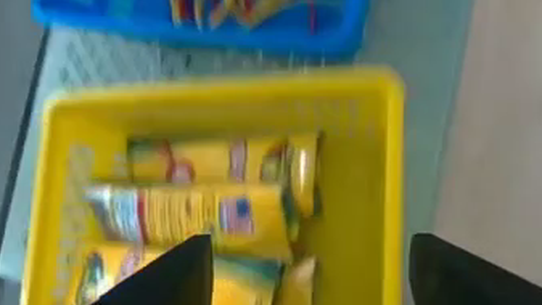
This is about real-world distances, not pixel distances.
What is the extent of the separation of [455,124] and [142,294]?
31.6 cm

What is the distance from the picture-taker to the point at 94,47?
295mm

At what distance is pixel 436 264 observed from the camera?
0.093 metres

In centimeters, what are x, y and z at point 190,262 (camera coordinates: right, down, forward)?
(-1.4, 1.9, 8.9)

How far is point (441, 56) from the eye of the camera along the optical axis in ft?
0.708

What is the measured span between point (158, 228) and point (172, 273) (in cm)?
14.6

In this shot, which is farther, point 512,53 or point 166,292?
point 512,53

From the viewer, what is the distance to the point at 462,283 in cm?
8.4

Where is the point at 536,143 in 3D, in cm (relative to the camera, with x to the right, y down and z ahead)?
(16.9, -0.6, 33.2)

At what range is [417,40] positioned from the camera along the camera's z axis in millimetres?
221

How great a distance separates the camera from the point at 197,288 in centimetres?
8.7

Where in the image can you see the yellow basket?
(367, 190)

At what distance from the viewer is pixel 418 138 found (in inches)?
8.48

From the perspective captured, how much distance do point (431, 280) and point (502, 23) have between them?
0.307m

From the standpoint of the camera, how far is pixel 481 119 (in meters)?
0.348

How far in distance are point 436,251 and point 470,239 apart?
268 mm

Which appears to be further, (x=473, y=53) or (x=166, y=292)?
(x=473, y=53)
